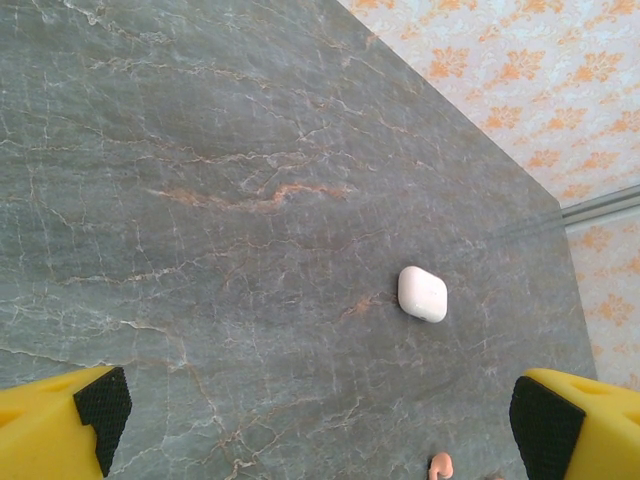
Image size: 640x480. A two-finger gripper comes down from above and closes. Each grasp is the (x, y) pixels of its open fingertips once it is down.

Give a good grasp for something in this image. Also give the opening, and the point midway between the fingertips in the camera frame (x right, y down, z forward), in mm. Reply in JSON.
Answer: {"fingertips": [[413, 264], [418, 331]], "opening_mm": 65, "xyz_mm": [95, 52, 369]}

